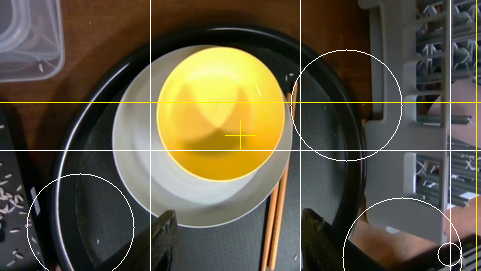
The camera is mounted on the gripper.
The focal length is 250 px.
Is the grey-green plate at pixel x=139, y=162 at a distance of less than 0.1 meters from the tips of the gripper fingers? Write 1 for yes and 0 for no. 0
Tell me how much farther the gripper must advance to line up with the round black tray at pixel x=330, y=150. 0.220 meters
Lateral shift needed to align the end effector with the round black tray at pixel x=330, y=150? 0.122 meters to the right
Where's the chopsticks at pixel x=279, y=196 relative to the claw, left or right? right
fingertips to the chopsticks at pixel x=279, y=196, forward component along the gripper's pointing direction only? 0.172 meters
